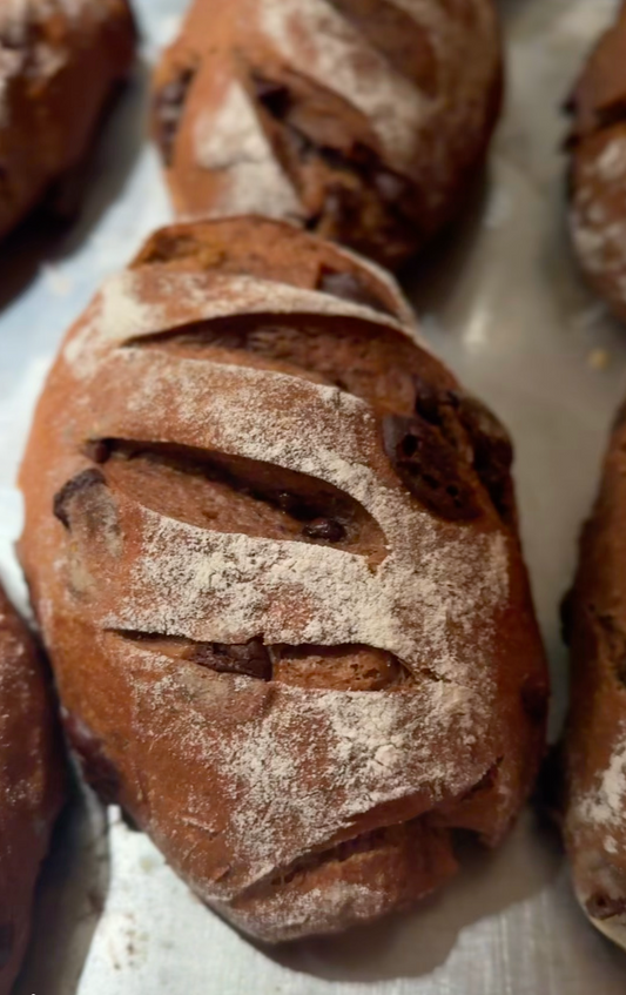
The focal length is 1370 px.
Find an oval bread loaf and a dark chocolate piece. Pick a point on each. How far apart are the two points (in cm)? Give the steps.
Oval bread loaf: at (284, 576), depth ≈ 29.8 cm
Dark chocolate piece: at (233, 658), depth ≈ 29.6 cm
Difference in the image plane ≈ 2.1 cm
Depth difference = 29.8 - 29.6 = 0.2 cm
Distance = √(difference in the image plane² + depth difference²) = √(2.1² + 0.2²) = 2.1 cm
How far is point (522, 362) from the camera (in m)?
0.408
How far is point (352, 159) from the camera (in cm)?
37.4
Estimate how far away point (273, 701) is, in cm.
29.4
